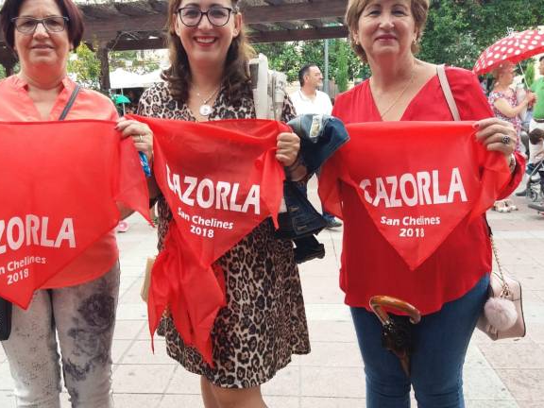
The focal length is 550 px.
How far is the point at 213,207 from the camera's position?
6.38 ft

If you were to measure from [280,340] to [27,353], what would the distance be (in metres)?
0.96

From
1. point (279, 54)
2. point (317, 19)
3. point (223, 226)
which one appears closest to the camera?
point (223, 226)

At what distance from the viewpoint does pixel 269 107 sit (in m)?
2.02

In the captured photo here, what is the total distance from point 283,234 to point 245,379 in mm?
552

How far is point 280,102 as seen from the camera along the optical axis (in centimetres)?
204

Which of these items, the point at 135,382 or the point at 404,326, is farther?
the point at 135,382

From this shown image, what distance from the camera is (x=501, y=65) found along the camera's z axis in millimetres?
7413

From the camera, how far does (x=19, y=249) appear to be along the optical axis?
1878 millimetres

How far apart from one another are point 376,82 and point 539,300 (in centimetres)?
315

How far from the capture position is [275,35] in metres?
15.0

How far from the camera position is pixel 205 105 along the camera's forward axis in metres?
2.07

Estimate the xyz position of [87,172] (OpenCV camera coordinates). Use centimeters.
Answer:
(-66, -11, 193)

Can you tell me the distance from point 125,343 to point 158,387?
0.70 meters

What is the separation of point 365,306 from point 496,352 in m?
1.92

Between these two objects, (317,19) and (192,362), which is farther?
(317,19)

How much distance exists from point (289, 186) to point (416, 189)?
0.45 m

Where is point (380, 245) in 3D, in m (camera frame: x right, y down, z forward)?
(0.39, 0.15, 1.99)

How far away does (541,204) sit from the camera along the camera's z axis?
7585mm

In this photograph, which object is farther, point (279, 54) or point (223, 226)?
point (279, 54)

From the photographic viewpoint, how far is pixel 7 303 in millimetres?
1944

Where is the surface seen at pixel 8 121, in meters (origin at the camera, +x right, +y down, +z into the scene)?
(-0.95, -0.30, 1.92)

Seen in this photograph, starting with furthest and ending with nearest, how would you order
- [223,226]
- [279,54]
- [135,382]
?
[279,54] > [135,382] > [223,226]
